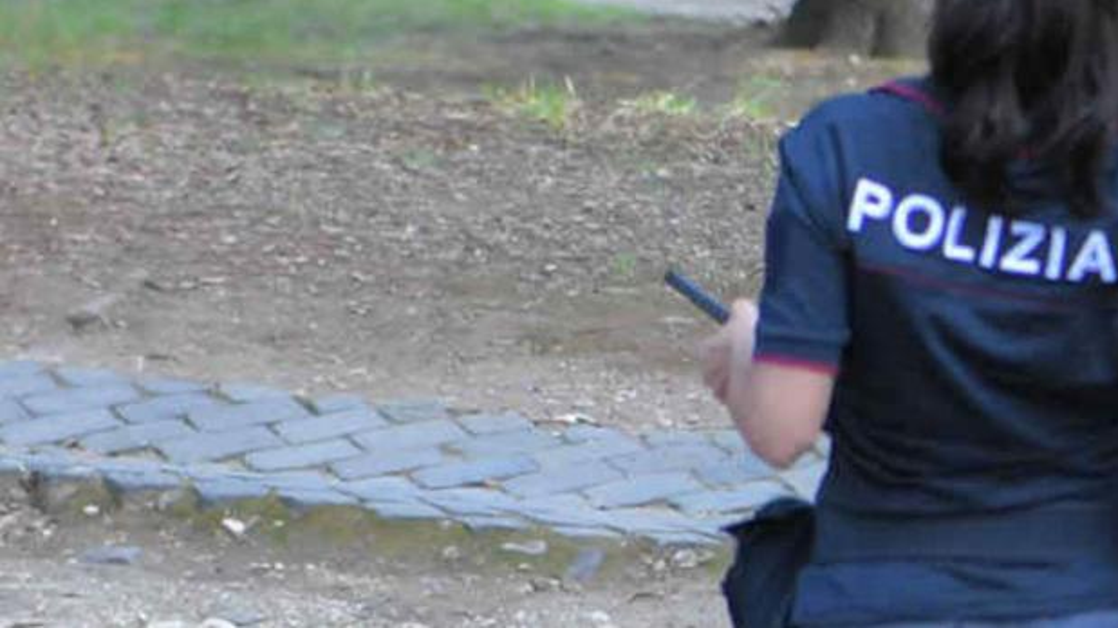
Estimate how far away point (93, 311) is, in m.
14.804
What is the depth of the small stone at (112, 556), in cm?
1162.3
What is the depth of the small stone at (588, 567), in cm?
1124.1
